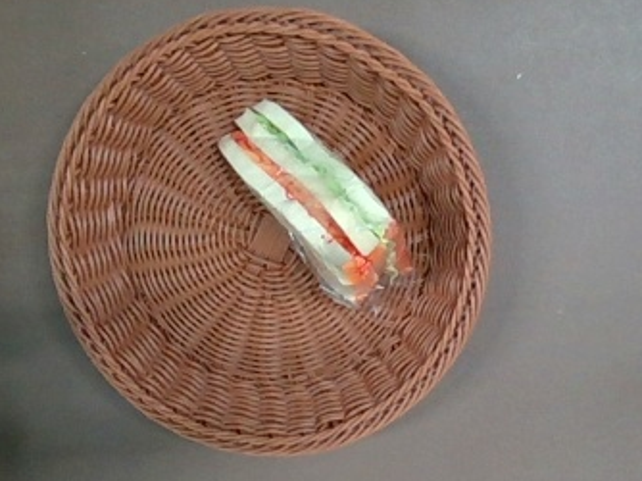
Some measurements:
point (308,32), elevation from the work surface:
5.4 cm.
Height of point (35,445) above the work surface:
0.0 cm.
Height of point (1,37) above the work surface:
0.0 cm.
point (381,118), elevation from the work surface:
1.6 cm.
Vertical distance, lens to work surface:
54.1 cm.
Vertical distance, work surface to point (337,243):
11.3 cm.
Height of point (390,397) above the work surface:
5.1 cm.
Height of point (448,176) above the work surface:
4.3 cm.
